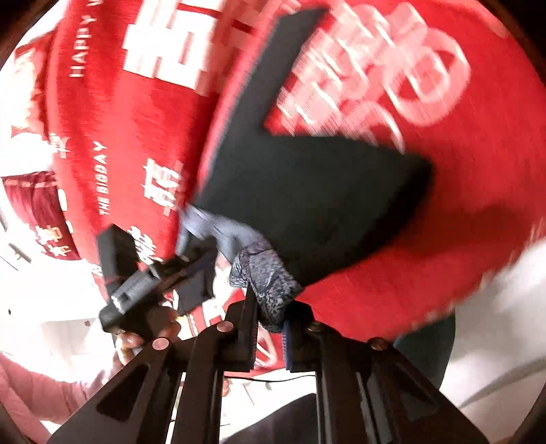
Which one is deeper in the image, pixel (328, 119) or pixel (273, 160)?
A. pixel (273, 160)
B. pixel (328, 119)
A
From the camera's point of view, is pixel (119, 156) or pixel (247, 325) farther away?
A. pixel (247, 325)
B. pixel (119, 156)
B
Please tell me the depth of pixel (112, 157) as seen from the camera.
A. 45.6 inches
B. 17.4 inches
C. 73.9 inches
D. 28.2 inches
B
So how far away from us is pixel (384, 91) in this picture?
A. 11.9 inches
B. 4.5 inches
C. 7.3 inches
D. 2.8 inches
B
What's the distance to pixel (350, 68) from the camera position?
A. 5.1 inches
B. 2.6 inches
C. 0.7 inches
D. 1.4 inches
A
